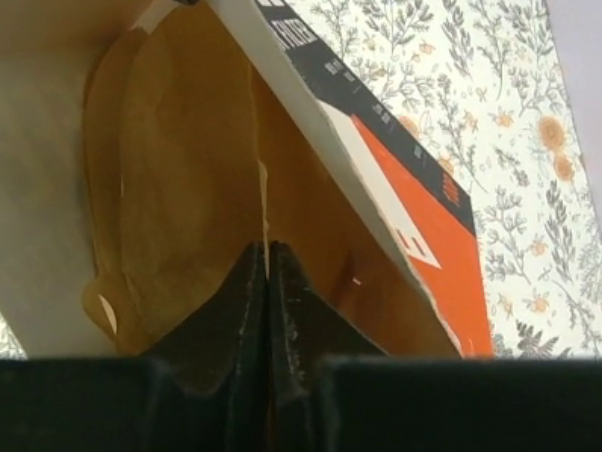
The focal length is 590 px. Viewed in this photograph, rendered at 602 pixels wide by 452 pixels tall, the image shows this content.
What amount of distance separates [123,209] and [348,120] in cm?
6.5

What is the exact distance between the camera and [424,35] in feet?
2.014

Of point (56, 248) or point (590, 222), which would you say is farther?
point (590, 222)

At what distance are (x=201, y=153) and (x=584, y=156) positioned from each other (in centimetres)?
63.8

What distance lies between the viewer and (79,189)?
0.143m

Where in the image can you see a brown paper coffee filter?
[168,162]

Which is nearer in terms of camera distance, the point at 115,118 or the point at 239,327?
the point at 239,327

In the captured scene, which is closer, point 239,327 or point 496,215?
point 239,327

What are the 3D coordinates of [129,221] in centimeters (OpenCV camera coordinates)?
(-4.1, -0.1, 14.0)

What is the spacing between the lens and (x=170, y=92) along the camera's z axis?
0.144m

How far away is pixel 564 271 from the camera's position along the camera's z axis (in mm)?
628

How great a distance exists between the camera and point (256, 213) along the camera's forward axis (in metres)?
0.137

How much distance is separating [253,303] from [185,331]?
0.65 inches

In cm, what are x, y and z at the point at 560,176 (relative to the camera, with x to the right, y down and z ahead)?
(28.2, -5.5, 65.5)

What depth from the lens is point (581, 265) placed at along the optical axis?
641 millimetres

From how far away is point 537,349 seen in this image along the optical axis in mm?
592

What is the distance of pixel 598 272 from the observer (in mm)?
648

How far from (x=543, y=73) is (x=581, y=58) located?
4.2 cm
